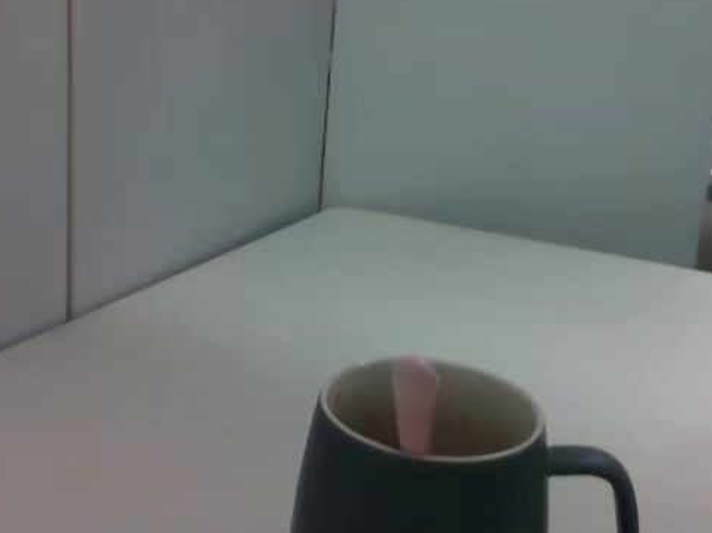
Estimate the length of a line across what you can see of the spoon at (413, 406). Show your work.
Physical span ≈ 1.6 cm
Endpoints: (394, 406), (435, 406)
Span in the image = 435 - 394 = 41 px
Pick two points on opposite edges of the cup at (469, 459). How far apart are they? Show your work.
Physical span ≈ 11.1 cm
Endpoints: (303, 459), (615, 459)
Span in the image = 615 - 303 = 312 px
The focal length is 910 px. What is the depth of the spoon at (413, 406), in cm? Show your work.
Depth = focal length · physical span / span in the image = 910 · 1.6 / 41 = 35.5 cm
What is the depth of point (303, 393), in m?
0.522
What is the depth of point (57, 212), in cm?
57.7
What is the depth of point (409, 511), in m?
0.287
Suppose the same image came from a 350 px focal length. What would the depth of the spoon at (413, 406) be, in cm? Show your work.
Depth = focal length · physical span / span in the image = 350 · 1.6 / 41 = 13.7 cm
